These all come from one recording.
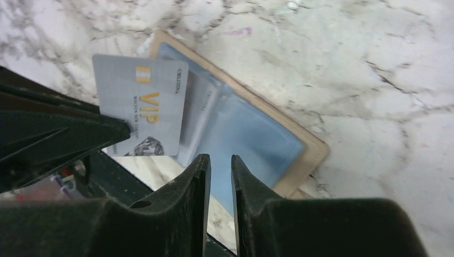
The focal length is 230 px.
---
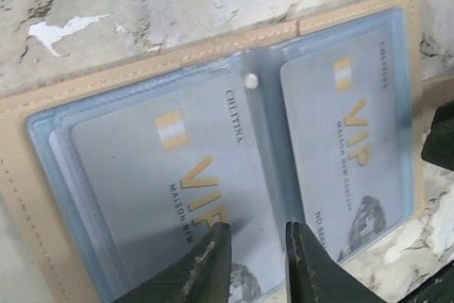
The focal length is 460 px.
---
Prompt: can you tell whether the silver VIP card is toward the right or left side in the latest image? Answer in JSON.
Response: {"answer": "right"}

